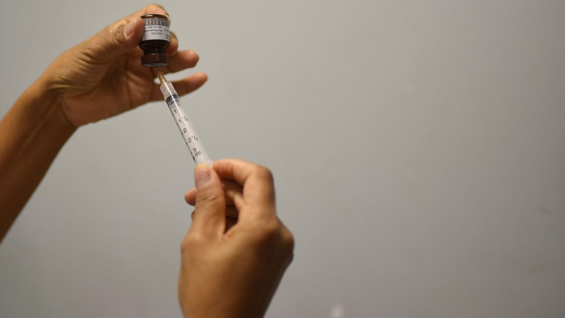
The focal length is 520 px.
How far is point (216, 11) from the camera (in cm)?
55.6
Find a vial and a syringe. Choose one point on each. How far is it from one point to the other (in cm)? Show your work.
Vial: at (155, 40), depth ≈ 37.7 cm
Syringe: at (184, 123), depth ≈ 36.6 cm
Gap across the image ≈ 6.5 cm
Depth gap = 37.7 - 36.6 = 1.1 cm
Distance = √(gap across the image² + depth gap²) = √(6.5² + 1.1²) = 6.6 cm
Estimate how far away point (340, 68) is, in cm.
51.4
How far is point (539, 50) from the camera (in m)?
0.461
